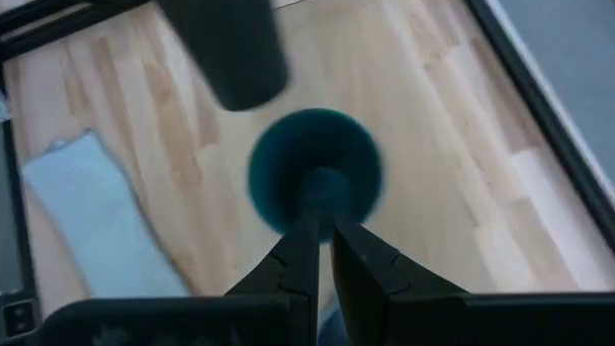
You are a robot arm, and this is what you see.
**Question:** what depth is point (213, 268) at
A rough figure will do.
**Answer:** 44 cm.

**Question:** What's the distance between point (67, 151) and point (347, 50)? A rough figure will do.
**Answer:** 44 cm.

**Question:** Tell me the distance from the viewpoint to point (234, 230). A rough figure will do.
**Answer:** 45 cm.

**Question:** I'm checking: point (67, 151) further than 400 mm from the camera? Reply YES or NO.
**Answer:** YES.

